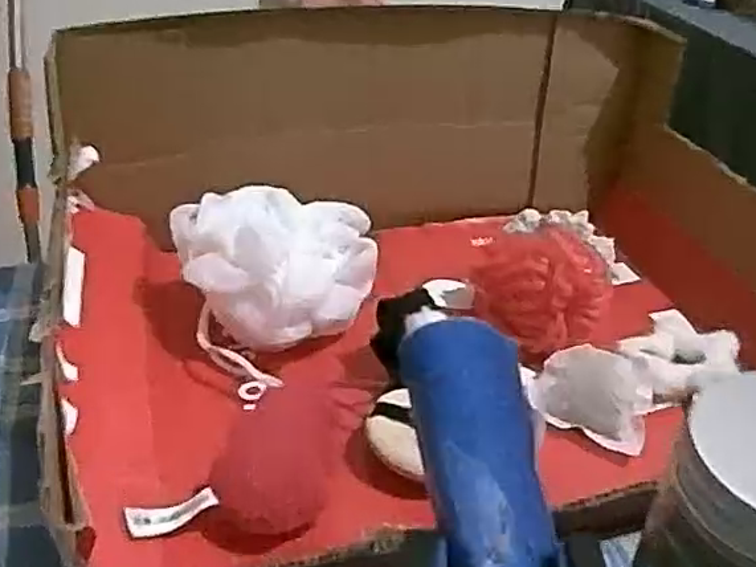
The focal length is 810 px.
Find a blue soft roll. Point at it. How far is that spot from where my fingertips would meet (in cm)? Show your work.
Where the fingertips would meet: pixel (497, 563), depth ≈ 13.1 cm
Blue soft roll: pixel (456, 367), depth ≈ 13.5 cm
Ahead = object depth − fingertip depth = 13.5 − 13.1 = 0.4 cm
Right of the fingertips ≈ -0.7 cm
Down from the fingertips ≈ -3.2 cm
Distance = √(ahead² + right² + down²) = √(0.4² + (-0.7)² + (-3.2)²) = 3.3 cm
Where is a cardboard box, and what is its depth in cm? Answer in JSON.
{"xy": [419, 115], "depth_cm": 45.6}
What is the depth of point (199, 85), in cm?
39.0
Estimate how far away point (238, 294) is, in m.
0.34
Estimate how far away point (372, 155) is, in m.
0.46
